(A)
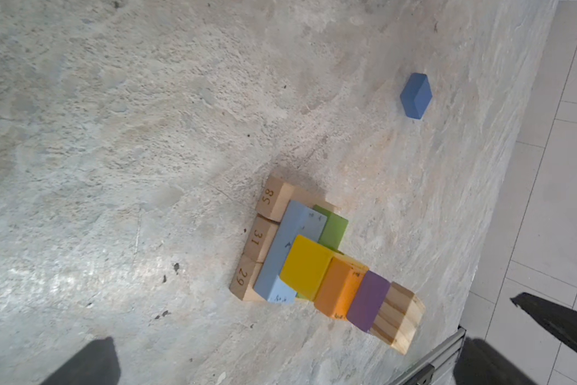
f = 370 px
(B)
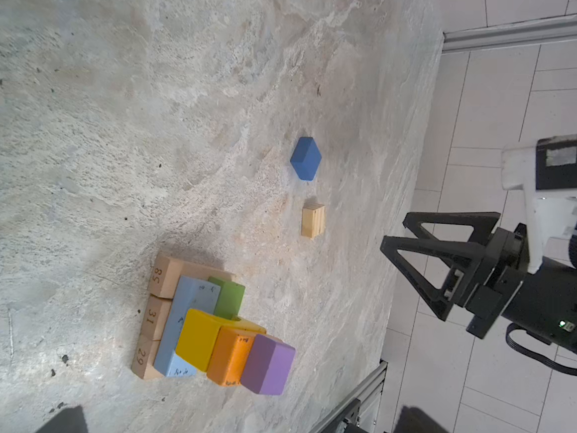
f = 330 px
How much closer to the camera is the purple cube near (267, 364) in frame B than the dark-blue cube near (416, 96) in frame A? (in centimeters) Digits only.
15.2
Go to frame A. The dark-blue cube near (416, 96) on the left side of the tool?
no
